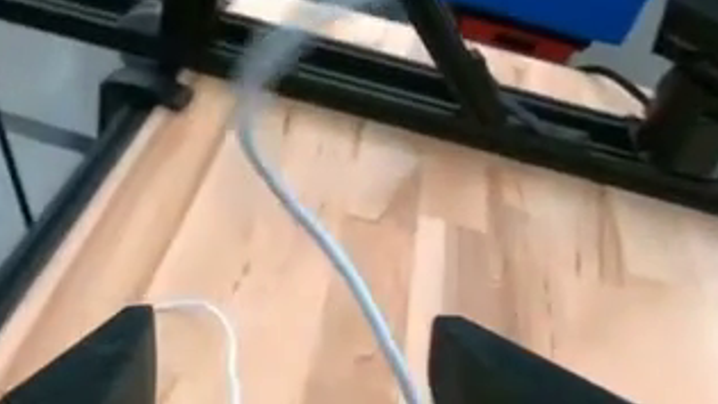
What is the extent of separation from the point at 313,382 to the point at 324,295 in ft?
0.19

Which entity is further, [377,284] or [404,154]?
[404,154]

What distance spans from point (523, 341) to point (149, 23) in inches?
13.12

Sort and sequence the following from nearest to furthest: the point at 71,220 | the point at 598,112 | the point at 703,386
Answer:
the point at 71,220 < the point at 703,386 < the point at 598,112

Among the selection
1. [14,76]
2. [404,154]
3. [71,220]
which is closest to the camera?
[71,220]

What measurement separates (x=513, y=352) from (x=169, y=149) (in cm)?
38.7

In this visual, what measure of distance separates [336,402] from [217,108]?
0.24 meters

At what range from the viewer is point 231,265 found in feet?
1.26

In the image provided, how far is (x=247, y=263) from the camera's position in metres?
0.39

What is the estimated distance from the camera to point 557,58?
198.1 centimetres

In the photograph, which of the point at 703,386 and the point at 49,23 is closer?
the point at 703,386

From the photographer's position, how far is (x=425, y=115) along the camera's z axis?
21.21 inches

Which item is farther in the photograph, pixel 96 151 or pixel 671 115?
pixel 671 115

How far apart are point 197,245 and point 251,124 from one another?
5.18 inches

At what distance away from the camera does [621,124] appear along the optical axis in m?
0.59

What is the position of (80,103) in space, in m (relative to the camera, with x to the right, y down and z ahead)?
(-0.691, -0.245, 1.755)

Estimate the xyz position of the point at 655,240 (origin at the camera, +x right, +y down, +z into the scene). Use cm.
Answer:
(18.6, 2.5, 51.3)

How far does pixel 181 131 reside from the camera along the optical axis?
0.47 m

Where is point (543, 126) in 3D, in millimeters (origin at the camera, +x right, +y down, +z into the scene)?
(124, -52, 543)

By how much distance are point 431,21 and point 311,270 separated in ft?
0.64

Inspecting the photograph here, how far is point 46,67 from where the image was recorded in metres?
1.84

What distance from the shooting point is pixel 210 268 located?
1.252 ft

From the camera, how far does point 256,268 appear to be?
39.1 centimetres
